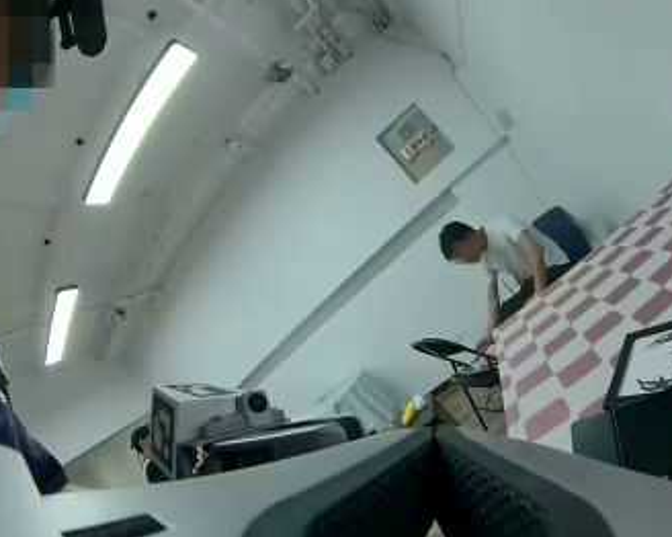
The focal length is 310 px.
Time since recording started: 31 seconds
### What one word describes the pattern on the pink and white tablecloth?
Checkered

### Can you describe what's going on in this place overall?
This is a tilted view of a white-walled room with long bright ceiling lights and exposed pipes. A person in a white shirt is leaning forward beside a table with a patterned cloth, near a dark folding chair. Boxes and other equipment can be seen toward the bottom of the view.

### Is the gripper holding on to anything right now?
No, the gripper doesn't appear to be holding anything.

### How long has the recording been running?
The recording has been running for 31 seconds.

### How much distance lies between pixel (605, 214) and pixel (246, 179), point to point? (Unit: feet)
10.6ft

